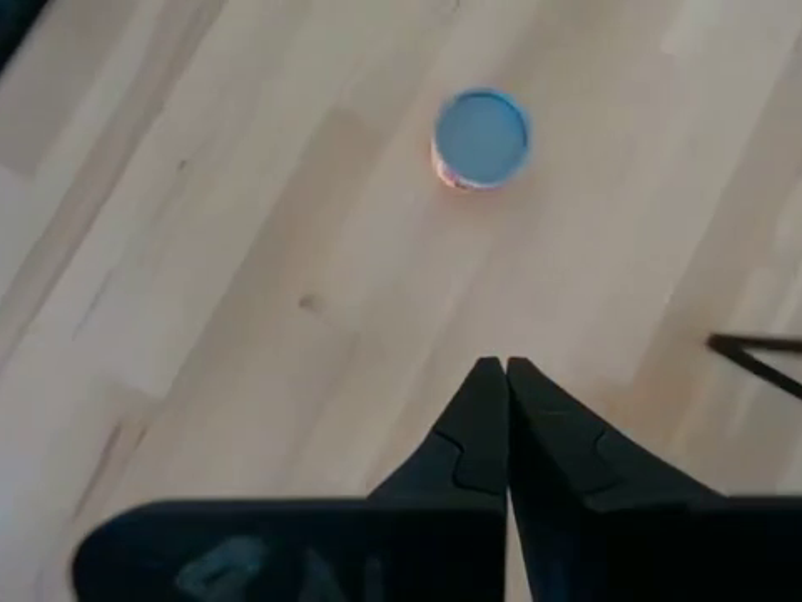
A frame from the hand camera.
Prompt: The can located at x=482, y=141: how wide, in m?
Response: 0.063 meters

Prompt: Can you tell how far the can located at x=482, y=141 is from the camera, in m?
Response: 0.363 meters

